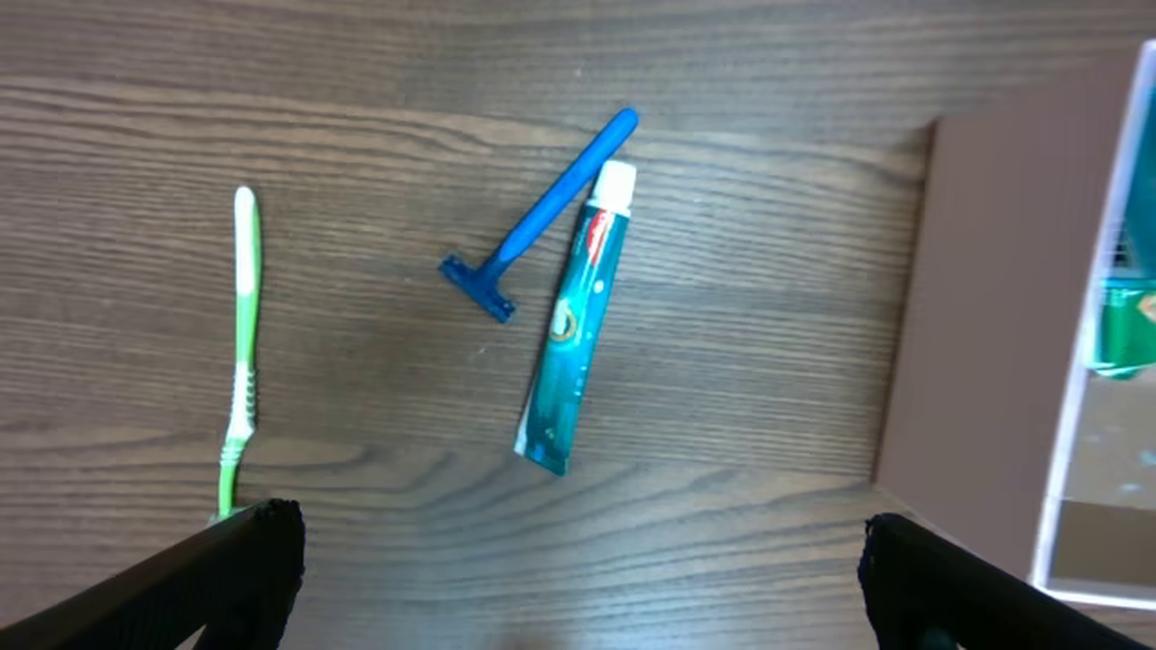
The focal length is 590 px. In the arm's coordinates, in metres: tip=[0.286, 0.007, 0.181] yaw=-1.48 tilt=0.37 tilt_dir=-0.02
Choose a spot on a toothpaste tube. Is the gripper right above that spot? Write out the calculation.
Toothpaste tube: at (544, 441)
Spot straight below the gripper: (561, 368)
Error right in the picture: about -0.007 m
Error up in the picture: about -0.035 m
Picture right, in the arm's axes = (cos(yaw), sin(yaw)) = (cos(-1.48), sin(-1.48)) = (0.091, -0.996)
Picture up, in the arm's axes = (-sin(yaw), cos(yaw)) = (0.996, 0.091)
Move = error right * picture right + error up * picture up = -0.007 * (0.091, -0.996) + (-0.035) * (0.996, 0.091) = (-0.035, 0.004) m
Target = tip + move = (0.286, 0.007) + (-0.035, 0.004) = (0.251, 0.011) m
Length of the move = sqrt((-0.035)^2 + 0.004^2) = 0.035 m
Lined up (within 0.02 m)? 0.035 >= 0.02, so no
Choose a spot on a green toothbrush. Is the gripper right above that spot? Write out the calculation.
Green toothbrush: at (246, 215)
Spot straight below the gripper: (561, 368)
Error right in the picture: about -0.144 m
Error up in the picture: about 0.068 m
Picture right, in the arm's axes = (cos(yaw), sin(yaw)) = (cos(-1.48), sin(-1.48)) = (0.091, -0.996)
Picture up, in the arm's axes = (-sin(yaw), cos(yaw)) = (0.996, 0.091)
Move = error right * picture right + error up * picture up = -0.144 * (0.091, -0.996) + 0.068 * (0.996, 0.091) = (0.055, 0.150) m
Target = tip + move = (0.286, 0.007) + (0.055, 0.150) = (0.341, 0.157) m
Length of the move = sqrt(0.055^2 + 0.150^2) = 0.160 m
Lined up (within 0.02 m)? 0.160 >= 0.02, so no
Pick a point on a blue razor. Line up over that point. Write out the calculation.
Blue razor: at (475, 280)
Spot straight below the gripper: (561, 368)
Error right in the picture: about -0.039 m
Error up in the picture: about 0.039 m
Picture right, in the arm's axes = (cos(yaw), sin(yaw)) = (cos(-1.48), sin(-1.48)) = (0.091, -0.996)
Picture up, in the arm's axes = (-sin(yaw), cos(yaw)) = (0.996, 0.091)
Move = error right * picture right + error up * picture up = -0.039 * (0.091, -0.996) + 0.039 * (0.996, 0.091) = (0.035, 0.042) m
Target = tip + move = (0.286, 0.007) + (0.035, 0.042) = (0.321, 0.049) m
Length of the move = sqrt(0.035^2 + 0.042^2) = 0.055 m
Already lined up (within 0.02 m)? 0.055 >= 0.02, so no
